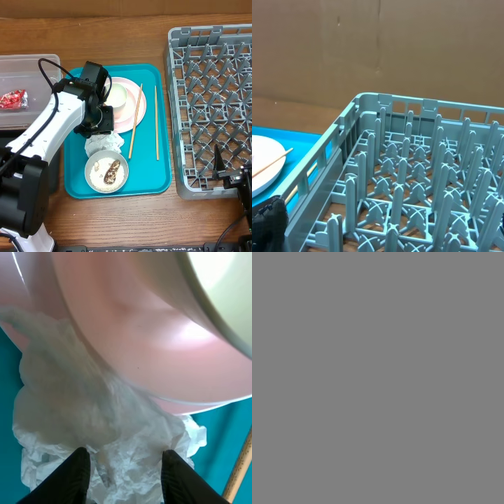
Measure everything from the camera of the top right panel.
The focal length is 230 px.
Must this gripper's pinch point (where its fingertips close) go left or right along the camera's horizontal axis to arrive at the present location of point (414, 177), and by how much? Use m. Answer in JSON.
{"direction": "right", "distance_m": 0.057}

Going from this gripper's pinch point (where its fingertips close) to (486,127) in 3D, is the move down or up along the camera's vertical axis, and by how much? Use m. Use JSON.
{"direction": "up", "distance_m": 0.031}

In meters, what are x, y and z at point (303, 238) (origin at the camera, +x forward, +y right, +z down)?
(0.258, -0.082, 0.125)

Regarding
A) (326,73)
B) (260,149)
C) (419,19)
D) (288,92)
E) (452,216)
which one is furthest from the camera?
(288,92)

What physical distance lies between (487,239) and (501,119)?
0.348 metres

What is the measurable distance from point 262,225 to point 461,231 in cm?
25.8

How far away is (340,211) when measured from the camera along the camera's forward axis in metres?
0.325

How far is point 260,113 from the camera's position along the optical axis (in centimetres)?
60.5

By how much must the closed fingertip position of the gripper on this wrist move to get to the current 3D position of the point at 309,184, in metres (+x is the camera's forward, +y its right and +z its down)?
(0.185, -0.088, 0.037)

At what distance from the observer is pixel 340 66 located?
0.608m

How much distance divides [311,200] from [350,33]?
43.4 centimetres

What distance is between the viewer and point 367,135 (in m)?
0.490

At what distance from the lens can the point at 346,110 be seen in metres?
0.392

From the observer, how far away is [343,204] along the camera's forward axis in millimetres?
337

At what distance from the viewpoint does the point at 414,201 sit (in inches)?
13.33

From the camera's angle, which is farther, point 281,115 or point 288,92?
point 288,92

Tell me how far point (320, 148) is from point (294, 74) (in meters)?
0.437

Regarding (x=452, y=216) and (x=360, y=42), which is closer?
(x=452, y=216)

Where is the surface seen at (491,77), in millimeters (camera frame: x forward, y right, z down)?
(523, 272, -115)

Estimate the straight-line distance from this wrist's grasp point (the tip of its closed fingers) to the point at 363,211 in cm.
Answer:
24.2

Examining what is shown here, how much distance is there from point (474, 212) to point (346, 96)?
45.1 cm

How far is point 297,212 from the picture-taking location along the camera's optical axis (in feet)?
0.802

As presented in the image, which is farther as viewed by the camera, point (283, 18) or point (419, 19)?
point (283, 18)

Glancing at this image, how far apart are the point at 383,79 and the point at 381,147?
211 millimetres

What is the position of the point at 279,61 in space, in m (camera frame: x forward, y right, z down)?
(0.649, -0.272, -0.178)

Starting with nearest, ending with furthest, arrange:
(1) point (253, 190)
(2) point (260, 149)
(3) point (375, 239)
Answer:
(3) point (375, 239) < (1) point (253, 190) < (2) point (260, 149)

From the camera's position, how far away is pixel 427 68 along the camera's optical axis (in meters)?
0.554
